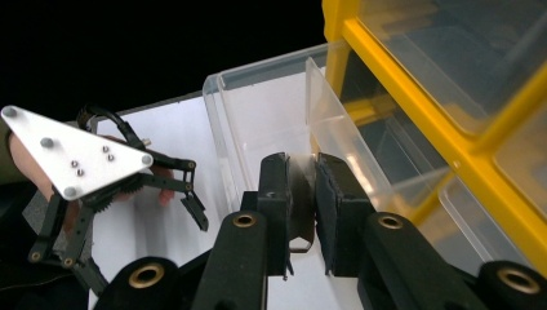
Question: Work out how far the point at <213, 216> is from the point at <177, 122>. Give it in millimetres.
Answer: 178 mm

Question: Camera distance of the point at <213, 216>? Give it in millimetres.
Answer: 348 mm

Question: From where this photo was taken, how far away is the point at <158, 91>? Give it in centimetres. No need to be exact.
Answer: 101 cm

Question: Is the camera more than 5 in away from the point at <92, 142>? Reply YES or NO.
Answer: YES

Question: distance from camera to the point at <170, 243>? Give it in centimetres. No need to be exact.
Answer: 33 cm

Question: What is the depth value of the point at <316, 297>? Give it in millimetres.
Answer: 291 mm

